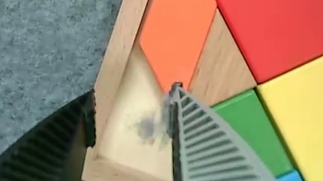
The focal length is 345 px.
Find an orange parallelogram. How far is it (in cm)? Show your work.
Position in the image: (176, 17)
Opposite edges: (150, 3), (209, 26)
Size in the image = sqrt((209 - 150)**2 + (26 - 3)**2) = 63 px
Real size ~ 2.6 cm
Depth = focal length * real size / size in the image = 345 * 2.6 / 63 = 14.2 cm
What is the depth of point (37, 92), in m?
0.154
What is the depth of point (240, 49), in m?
0.137
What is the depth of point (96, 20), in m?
0.152
